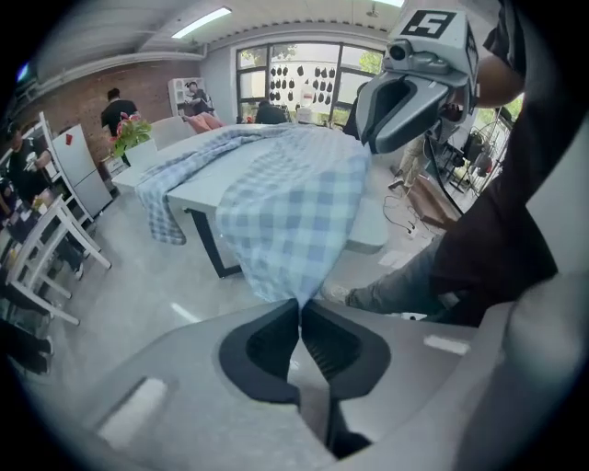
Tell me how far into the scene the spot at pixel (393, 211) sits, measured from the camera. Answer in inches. 58.0 in
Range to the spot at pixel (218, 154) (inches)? 9.6 in
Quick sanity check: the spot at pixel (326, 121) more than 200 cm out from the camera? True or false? true
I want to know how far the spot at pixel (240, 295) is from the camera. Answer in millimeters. 748 mm
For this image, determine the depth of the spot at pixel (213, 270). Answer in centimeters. 82.8 cm
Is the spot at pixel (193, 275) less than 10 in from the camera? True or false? false
